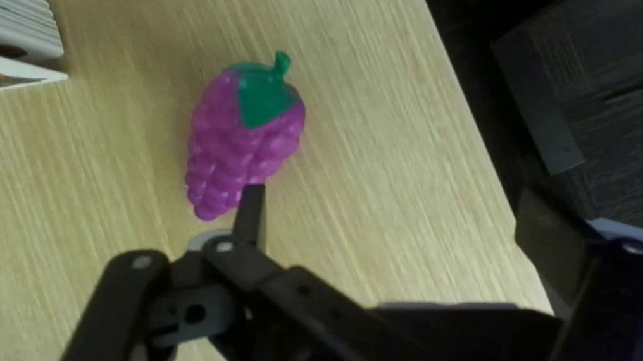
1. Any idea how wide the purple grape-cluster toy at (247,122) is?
4.6 centimeters
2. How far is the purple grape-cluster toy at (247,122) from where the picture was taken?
18.9 centimeters
